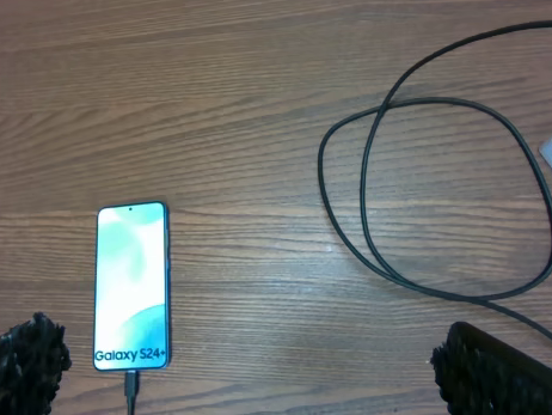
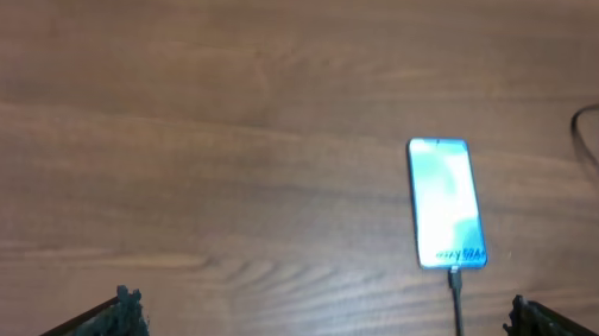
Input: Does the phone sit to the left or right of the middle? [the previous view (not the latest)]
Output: Left.
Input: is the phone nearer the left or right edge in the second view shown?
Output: Right.
